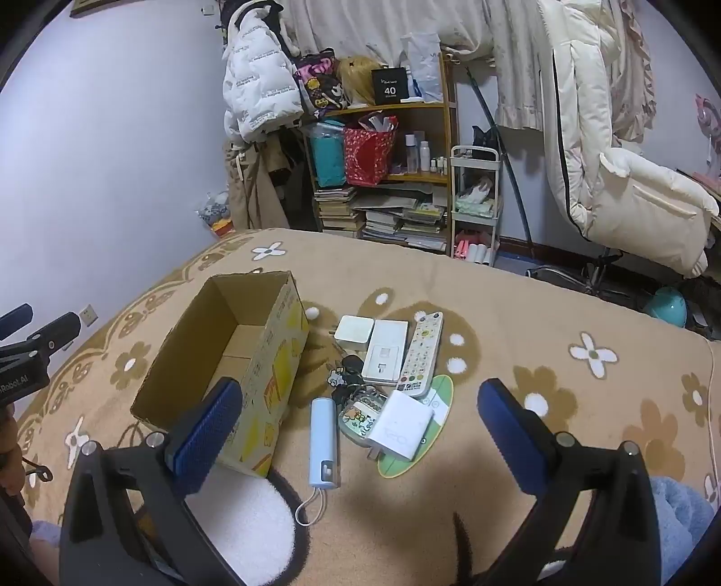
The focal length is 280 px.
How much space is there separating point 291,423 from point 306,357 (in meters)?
0.104

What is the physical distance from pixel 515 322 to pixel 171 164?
161.6 cm

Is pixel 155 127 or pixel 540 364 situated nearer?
pixel 540 364

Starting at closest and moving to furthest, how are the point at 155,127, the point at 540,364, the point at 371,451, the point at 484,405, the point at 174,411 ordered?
the point at 484,405, the point at 371,451, the point at 174,411, the point at 540,364, the point at 155,127

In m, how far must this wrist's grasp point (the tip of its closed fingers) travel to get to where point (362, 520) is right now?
0.197

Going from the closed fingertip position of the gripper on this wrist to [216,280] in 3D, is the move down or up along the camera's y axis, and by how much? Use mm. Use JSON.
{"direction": "up", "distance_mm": 65}

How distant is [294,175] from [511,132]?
111.9 centimetres

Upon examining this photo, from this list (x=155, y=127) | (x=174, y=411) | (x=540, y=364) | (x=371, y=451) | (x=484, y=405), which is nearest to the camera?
(x=484, y=405)

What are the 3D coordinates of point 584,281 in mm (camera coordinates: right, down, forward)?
(949, -78, 887)

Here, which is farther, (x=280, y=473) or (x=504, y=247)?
(x=504, y=247)

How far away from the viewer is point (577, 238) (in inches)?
41.25

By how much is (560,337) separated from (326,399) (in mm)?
354

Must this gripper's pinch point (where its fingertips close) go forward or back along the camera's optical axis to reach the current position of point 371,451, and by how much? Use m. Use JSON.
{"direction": "forward", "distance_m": 0.119}

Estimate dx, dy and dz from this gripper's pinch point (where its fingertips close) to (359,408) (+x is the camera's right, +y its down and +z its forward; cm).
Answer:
(-0.1, 8.6, 16.6)

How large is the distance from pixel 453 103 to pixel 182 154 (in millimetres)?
1367

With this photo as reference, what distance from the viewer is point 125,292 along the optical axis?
1062 millimetres

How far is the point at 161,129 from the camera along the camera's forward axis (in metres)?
0.969

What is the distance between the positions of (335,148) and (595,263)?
1404 millimetres

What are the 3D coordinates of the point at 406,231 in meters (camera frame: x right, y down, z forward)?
(0.222, -0.324, 1.275)

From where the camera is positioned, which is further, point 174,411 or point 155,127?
point 155,127

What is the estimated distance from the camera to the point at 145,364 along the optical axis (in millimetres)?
391

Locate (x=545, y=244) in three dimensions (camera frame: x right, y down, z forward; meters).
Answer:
(0.946, -0.279, 1.164)

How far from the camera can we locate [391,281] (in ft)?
1.647

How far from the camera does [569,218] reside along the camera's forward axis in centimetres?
55.3

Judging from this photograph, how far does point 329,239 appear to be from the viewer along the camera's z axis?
0.672 meters

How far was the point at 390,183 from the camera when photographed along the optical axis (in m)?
1.167

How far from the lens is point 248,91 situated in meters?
0.778
